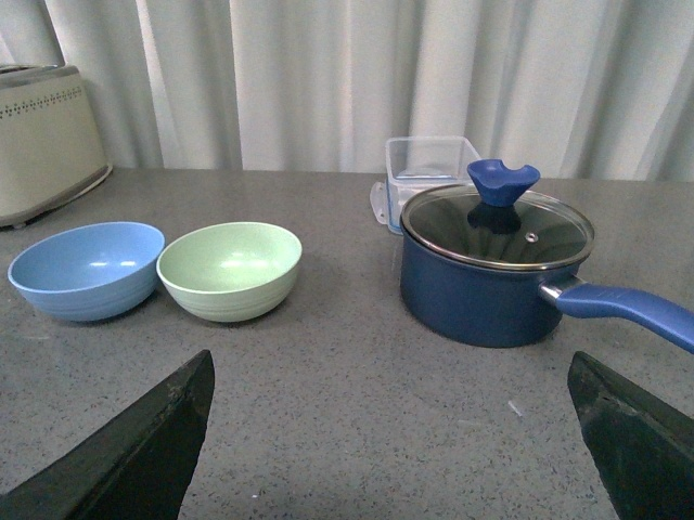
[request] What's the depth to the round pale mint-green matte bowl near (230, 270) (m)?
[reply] 0.464
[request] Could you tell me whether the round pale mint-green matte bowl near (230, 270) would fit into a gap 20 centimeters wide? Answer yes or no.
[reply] yes
